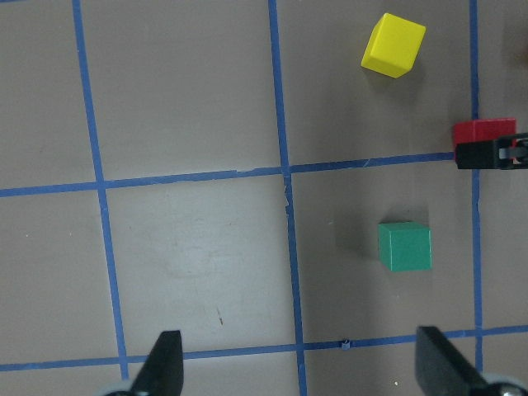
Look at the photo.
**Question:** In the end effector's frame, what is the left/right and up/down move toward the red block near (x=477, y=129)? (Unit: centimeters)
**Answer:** Shift 22.5 cm to the right and 10.5 cm up.

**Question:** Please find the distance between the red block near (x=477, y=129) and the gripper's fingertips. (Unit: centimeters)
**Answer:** My estimate: 38.2 cm.

